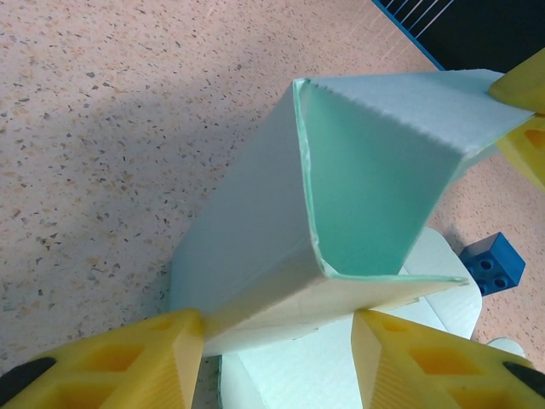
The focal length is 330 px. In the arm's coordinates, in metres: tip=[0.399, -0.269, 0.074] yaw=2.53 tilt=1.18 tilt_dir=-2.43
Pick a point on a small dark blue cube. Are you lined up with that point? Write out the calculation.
Small dark blue cube: at (492, 262)
Where the gripper would land if lowered straight down: (276, 325)
Gap right in the picture ~ 0.205 m
Gap up in the picture ~ 0.085 m
Picture right, in the arm's axes = (cos(yaw), sin(yaw)) = (cos(2.53), sin(2.53)) = (-0.819, 0.574)
Picture up, in the arm's axes = (-sin(yaw), cos(yaw)) = (-0.574, -0.819)
Move = gap right * picture right + gap up * picture up = 0.205 * (-0.819, 0.574) + 0.085 * (-0.574, -0.819) = (-0.217, 0.048) m
New position = tip + move = (0.399, -0.269) + (-0.217, 0.048) = (0.182, -0.221) m
Distance to move = sqrt((-0.217)**2 + 0.048**2) = 0.222 m
Lined up (within 0.02 m)? 0.222 >= 0.02, so no
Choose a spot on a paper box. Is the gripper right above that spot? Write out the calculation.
Paper box: at (367, 179)
Where the gripper would land if lowered straight down: (276, 325)
Gap right in the picture ~ -0.002 m
Gap up in the picture ~ 0.020 m
Picture right, in the arm's axes = (cos(yaw), sin(yaw)) = (cos(2.53), sin(2.53)) = (-0.819, 0.574)
Picture up, in the arm's axes = (-sin(yaw), cos(yaw)) = (-0.574, -0.819)
Move = gap right * picture right + gap up * picture up = -0.002 * (-0.819, 0.574) + 0.020 * (-0.574, -0.819) = (-0.010, -0.018) m
New position = tip + move = (0.399, -0.269) + (-0.010, -0.018) = (0.389, -0.287) m
Distance to move = sqrt((-0.010)**2 + (-0.018)**2) = 0.021 m
Lined up (within 0.02 m)? 0.021 >= 0.02, so no
